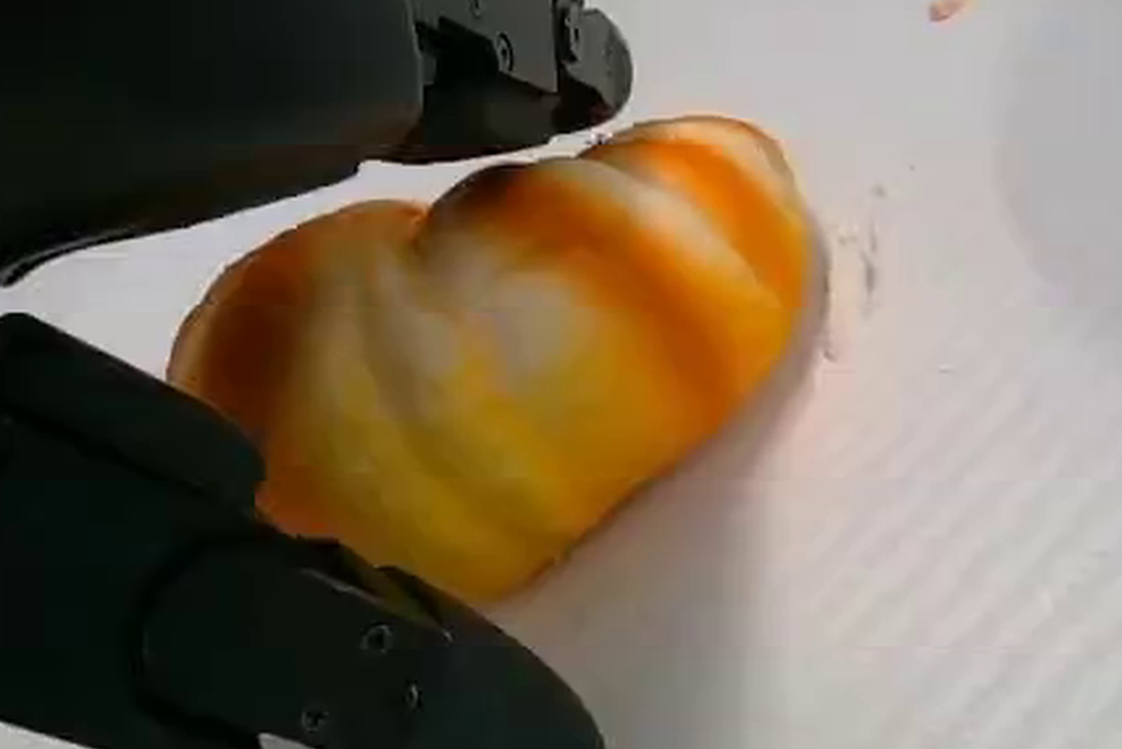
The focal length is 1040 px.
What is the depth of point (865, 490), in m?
0.136
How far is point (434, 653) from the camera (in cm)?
10.1
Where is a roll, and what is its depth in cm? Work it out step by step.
Pixel: (505, 385)
Endpoints: (433, 203), (638, 493)
Size in the image = sqrt((638 - 433)**2 + (493 - 203)**2) = 355 px
Physical size ~ 5.0 cm
Depth = focal length * physical size / size in the image = 1040 * 5.0 / 355 = 14.6 cm
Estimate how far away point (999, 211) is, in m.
0.159
